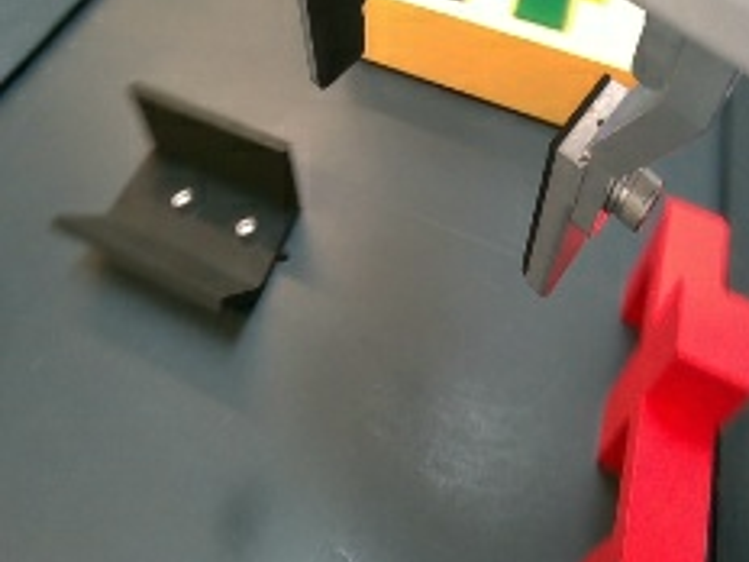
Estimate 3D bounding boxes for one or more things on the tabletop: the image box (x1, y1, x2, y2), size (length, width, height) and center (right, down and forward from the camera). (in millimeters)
black metal bracket: [58, 84, 300, 310], [120, 88, 46], [-121, -37, 326] mm

